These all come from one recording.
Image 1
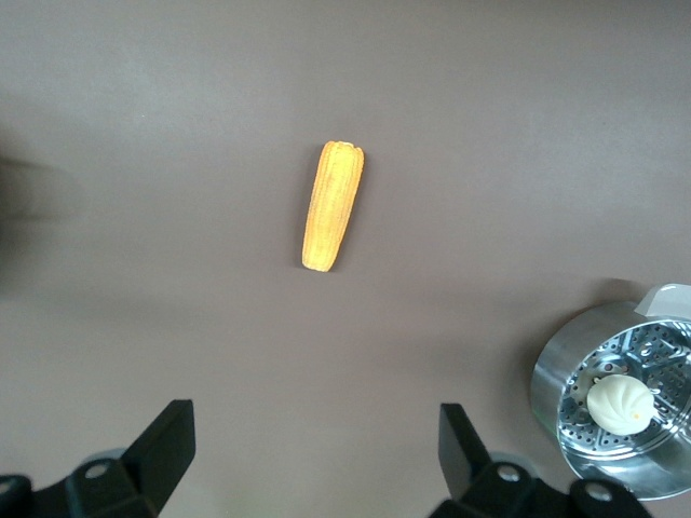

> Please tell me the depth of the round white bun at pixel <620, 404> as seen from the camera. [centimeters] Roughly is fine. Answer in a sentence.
The camera's distance to the round white bun at pixel <620, 404> comes out to 54 cm.
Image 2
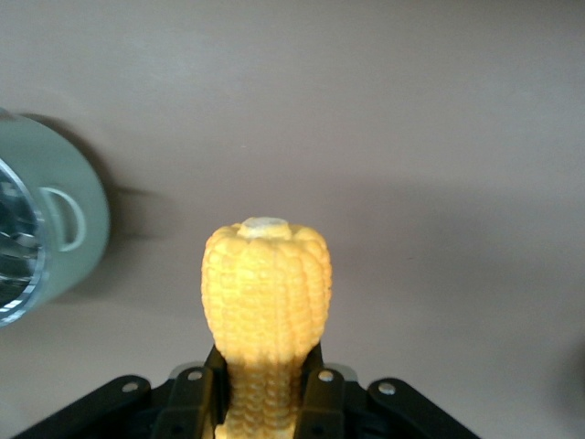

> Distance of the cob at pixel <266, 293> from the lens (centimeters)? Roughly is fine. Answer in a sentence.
Looking through the camera, the cob at pixel <266, 293> is about 12 cm away.
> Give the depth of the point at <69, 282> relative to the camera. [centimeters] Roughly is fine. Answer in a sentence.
The camera sees the point at <69, 282> at a depth of 44 cm.
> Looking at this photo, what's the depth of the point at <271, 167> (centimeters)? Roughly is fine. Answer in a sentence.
The z-distance from the camera to the point at <271, 167> is 47 cm.
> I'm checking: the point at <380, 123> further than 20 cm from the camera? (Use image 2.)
Yes
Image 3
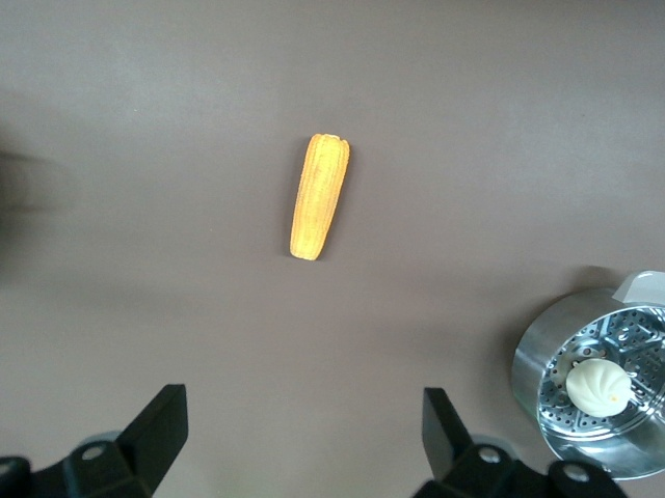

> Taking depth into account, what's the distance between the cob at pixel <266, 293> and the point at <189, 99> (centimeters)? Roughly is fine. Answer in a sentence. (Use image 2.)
The 3D distance between the cob at pixel <266, 293> and the point at <189, 99> comes to 39 cm.
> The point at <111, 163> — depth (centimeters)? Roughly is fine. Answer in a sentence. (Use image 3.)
The photo places the point at <111, 163> at a depth of 51 cm.
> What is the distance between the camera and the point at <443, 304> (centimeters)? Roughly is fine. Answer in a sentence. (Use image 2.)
The range from the camera to the point at <443, 304> is 51 cm.
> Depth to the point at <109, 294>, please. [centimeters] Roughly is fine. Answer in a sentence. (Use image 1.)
From where the picture was taken, the point at <109, 294> is about 55 cm away.
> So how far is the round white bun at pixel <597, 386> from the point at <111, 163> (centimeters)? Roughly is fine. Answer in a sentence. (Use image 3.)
The segment joining the round white bun at pixel <597, 386> and the point at <111, 163> has a length of 70 cm.
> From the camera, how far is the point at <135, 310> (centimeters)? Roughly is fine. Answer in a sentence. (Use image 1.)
In camera coordinates, the point at <135, 310> has a depth of 55 cm.
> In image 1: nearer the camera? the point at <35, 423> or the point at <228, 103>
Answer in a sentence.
Looking at the point at <35, 423> and the point at <228, 103>, what sits nearer the lens is the point at <228, 103>.
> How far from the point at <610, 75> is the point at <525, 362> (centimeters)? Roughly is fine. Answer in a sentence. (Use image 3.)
As the crow flies, the point at <525, 362> to the point at <610, 75> is 38 cm.
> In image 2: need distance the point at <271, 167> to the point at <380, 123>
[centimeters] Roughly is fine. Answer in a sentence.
From the point at <271, 167> to the point at <380, 123> it is 15 cm.
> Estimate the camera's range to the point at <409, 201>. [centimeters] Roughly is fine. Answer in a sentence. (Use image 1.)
The camera is separated from the point at <409, 201> by 52 cm.
